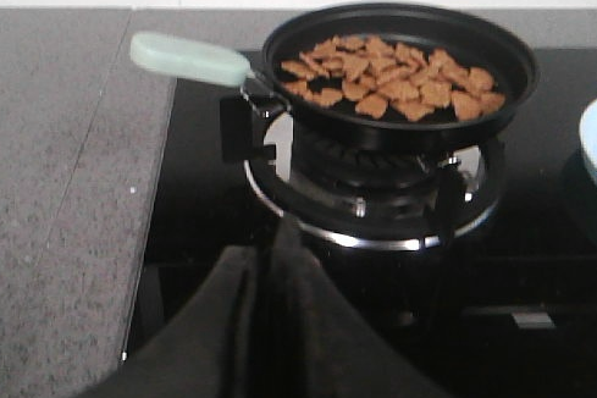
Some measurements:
Operator: Distance, the black frying pan at (473, 39) to the pale-green handle at (158, 51)? Answer in m. Digits only.
Robot: 0.224
Operator: I'd like the real length of the pale-green handle at (158, 51), please. Answer in m. Digits only.
Robot: 0.064
Operator: Tell me the distance between the camera and the pale-green handle at (158, 51). Answer in m. Digits only.
Robot: 0.306
